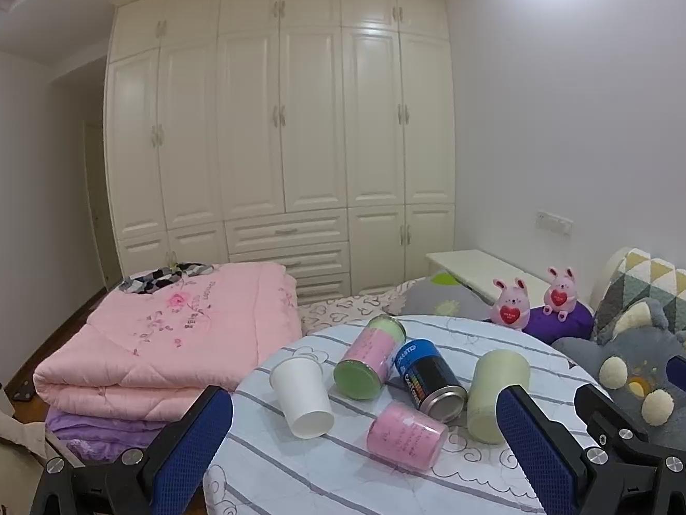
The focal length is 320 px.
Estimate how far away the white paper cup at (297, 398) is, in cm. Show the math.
Real size ≈ 5.7 cm
Edges: (280, 406), (325, 387)
Size in the image = √((325 − 280)² + (406 − 387)²) = 49 px
Distance from the camera = focal length × real size / size in the image = 320 × 5.7 / 49 = 37.2 cm
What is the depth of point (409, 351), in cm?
42.3
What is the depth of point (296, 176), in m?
1.83
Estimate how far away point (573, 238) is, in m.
1.20
